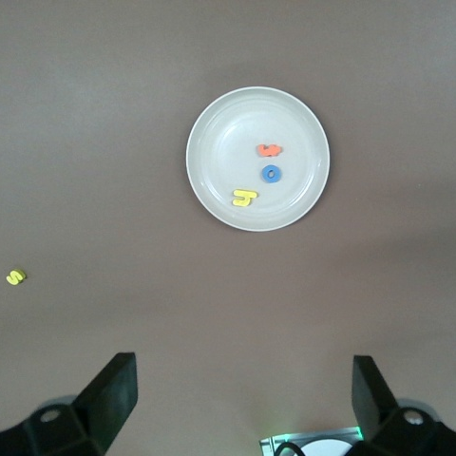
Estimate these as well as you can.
the beige plate_width (cm) = 20.0
the beige plate distance from viewpoint (cm) = 51.0
